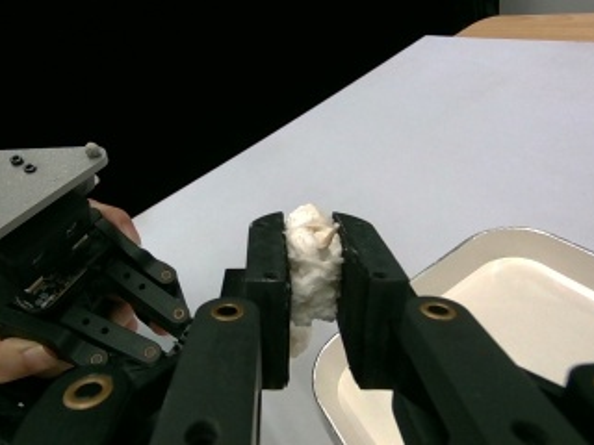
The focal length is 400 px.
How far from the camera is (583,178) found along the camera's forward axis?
0.874 feet

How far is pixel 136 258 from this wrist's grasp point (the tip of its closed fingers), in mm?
108

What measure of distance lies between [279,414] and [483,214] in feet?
0.601

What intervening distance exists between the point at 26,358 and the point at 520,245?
10.02 inches

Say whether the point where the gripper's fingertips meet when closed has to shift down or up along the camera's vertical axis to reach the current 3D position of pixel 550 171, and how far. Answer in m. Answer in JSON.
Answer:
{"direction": "up", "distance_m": 0.041}

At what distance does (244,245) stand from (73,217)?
0.693 ft

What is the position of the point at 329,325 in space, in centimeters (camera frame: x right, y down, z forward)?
(2.0, 6.5, 25.8)

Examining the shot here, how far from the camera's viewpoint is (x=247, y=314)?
0.224 ft

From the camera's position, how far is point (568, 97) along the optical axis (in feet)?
1.100

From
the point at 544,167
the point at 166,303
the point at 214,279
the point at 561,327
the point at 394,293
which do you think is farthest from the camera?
the point at 214,279

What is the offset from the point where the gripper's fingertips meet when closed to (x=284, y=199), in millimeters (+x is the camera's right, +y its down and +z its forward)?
(-14, -29, 277)

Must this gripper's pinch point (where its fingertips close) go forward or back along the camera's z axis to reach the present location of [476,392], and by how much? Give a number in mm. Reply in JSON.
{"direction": "back", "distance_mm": 59}

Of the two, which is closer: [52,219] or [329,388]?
[52,219]

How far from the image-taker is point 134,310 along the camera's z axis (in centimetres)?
19.0

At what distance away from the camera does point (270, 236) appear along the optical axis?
93mm

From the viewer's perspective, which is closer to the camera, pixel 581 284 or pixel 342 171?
pixel 581 284

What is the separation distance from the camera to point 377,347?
0.260ft

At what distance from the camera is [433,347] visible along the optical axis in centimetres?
6.2

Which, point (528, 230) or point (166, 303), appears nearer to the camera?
point (166, 303)

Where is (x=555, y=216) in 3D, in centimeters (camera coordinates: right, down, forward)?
(15.7, -0.4, 25.4)

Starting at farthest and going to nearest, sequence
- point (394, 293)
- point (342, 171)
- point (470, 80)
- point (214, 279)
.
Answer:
point (470, 80) > point (342, 171) > point (214, 279) > point (394, 293)

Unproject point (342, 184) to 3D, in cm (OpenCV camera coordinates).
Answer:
(4.1, -3.5, 37.1)

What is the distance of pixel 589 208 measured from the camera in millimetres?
248

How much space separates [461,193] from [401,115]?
151mm

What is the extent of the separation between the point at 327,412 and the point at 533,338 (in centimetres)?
10.7

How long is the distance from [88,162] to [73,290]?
5.8 centimetres

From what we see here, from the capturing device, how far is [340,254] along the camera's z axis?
0.308 ft
